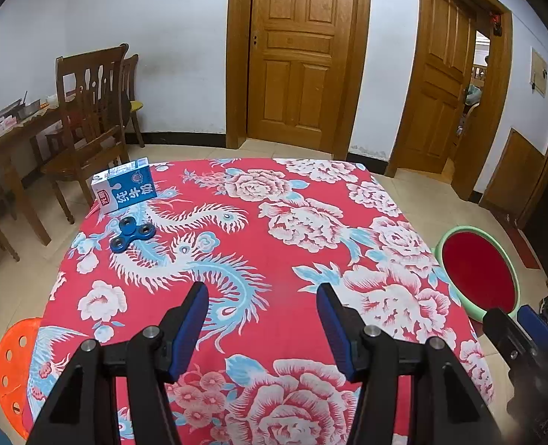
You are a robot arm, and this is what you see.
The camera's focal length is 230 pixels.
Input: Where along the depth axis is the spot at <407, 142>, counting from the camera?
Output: 174.8 centimetres
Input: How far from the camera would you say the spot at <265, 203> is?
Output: 36.7 centimetres
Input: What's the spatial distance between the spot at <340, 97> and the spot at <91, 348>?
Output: 195.0 centimetres
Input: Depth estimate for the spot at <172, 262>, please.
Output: 26.3 centimetres
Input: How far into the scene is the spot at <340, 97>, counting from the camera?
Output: 159.2 centimetres
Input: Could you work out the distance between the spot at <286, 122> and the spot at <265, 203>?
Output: 172.6 centimetres
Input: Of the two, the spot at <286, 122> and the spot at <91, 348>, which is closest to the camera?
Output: The spot at <91, 348>
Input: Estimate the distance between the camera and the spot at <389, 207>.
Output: 39.1 centimetres
